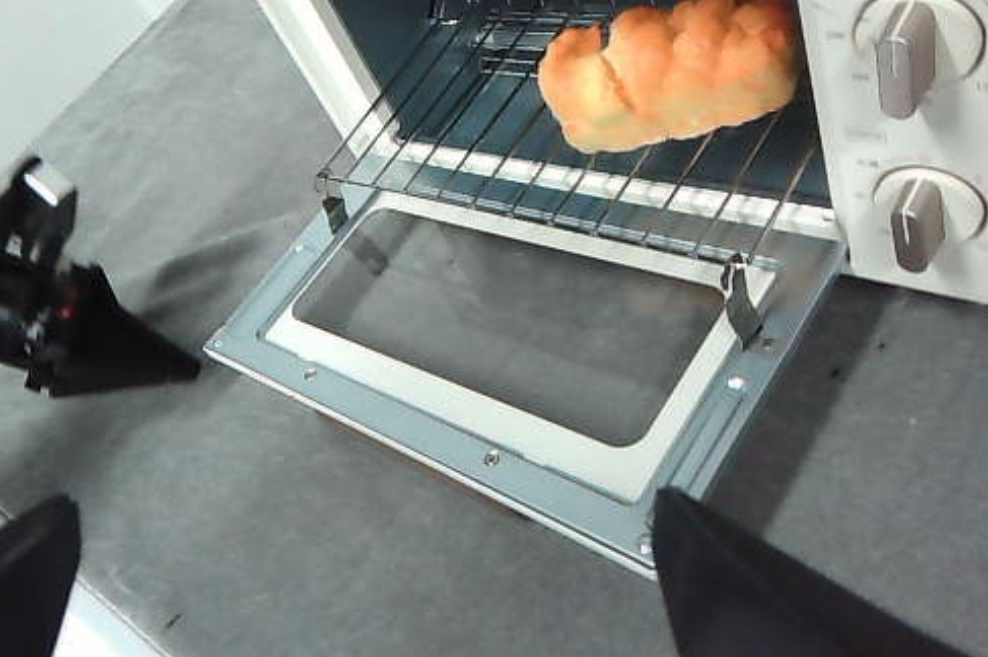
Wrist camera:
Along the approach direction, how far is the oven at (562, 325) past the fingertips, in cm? 33.1 cm
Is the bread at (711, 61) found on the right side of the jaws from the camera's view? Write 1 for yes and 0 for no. 1
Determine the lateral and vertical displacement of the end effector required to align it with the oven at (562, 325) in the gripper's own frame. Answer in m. right 0.102 m, down 0.111 m
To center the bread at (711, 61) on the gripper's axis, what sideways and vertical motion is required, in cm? right 13.7 cm, up 2.9 cm
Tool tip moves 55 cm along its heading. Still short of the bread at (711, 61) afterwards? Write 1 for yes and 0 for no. 0
